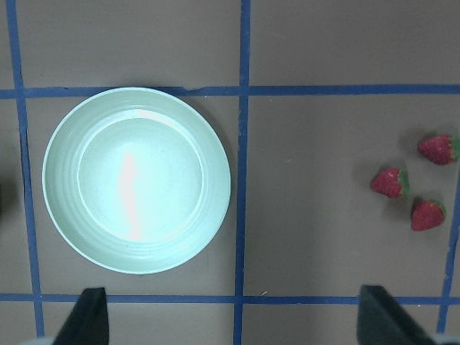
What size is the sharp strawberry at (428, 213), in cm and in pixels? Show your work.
Real size ≈ 3.0 cm
Opposite edges: (428, 200), (428, 229)
Size in the image = 229 − 200 = 29 px
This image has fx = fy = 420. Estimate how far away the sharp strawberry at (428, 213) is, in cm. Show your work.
Depth = focal length × real size / size in the image = 420 × 3.0 / 29 = 43.4 cm
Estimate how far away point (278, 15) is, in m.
0.42
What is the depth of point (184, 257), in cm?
45.7
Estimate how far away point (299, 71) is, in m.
0.43
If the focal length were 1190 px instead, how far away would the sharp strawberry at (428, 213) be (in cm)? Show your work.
Depth = focal length × real size / size in the image = 1190 × 3.0 / 29 = 123.1 cm
